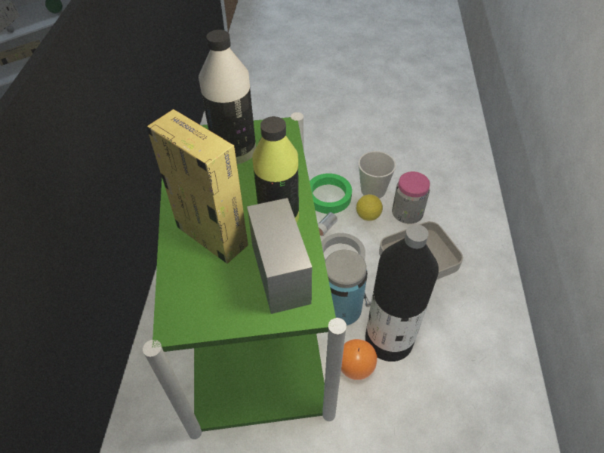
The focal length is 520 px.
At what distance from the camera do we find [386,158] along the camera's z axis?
1142 mm

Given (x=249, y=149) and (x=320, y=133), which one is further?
(x=320, y=133)

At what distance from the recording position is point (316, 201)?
1129mm

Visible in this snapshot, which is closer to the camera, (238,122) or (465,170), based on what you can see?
(238,122)

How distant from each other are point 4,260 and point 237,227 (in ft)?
1.397

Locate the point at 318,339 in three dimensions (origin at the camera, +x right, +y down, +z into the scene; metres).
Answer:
(0.030, 0.206, 0.947)

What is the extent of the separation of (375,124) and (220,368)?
737 mm

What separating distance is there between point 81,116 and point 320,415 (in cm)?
73.8

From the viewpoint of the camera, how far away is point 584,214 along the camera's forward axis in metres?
1.045

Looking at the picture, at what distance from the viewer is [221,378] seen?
887 mm

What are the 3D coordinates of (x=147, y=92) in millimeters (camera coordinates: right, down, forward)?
(-417, -362, 1404)

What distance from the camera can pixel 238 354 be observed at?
36.03 inches

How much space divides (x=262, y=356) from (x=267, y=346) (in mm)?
21

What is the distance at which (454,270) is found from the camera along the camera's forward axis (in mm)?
1030

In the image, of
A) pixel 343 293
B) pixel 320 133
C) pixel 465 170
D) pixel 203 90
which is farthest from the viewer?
pixel 320 133

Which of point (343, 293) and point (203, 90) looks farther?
point (343, 293)

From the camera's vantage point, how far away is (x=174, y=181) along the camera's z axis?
2.063ft

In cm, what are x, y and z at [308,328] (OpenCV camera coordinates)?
(0.8, 12.2, 62.3)

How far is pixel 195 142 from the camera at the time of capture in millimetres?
565

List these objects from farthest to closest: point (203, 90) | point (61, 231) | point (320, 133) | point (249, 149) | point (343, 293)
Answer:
point (320, 133), point (61, 231), point (343, 293), point (249, 149), point (203, 90)

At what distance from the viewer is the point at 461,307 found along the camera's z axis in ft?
3.238

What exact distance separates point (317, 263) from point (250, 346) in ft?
1.030

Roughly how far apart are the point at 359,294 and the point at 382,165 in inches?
14.94
